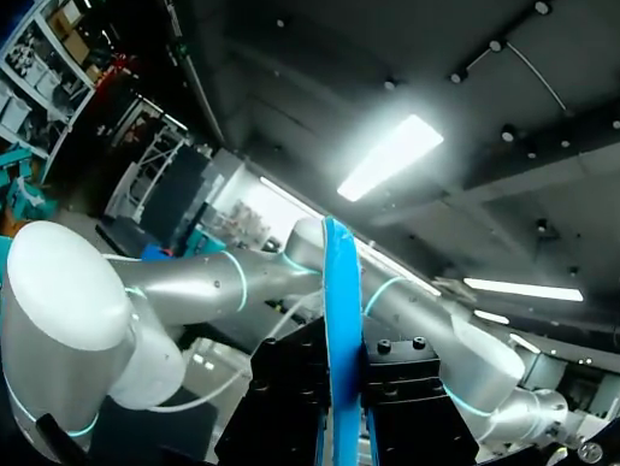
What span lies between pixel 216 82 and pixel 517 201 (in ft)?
15.825

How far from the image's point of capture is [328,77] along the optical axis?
2487 mm

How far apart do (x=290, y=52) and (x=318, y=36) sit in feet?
1.695

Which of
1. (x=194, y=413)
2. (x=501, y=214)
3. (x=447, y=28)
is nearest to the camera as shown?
(x=194, y=413)

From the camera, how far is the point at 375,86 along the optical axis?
2.211m

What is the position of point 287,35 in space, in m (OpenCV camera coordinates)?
(-0.341, -2.179, 2.203)

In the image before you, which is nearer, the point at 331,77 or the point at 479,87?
the point at 479,87

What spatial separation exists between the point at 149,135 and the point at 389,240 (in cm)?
527.6

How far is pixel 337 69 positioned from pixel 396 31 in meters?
0.896

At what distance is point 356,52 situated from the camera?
1.951 metres

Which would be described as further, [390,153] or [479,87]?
[390,153]

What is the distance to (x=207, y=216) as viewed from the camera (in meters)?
2.201

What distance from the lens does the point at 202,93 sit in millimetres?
3711

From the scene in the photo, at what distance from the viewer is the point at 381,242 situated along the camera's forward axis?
4.911m

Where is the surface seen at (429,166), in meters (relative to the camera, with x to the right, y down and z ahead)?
(1.402, -0.794, 2.720)

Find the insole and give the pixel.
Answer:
(340, 341)

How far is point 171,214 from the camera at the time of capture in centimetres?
184.2

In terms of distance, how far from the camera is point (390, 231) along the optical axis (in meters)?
4.723
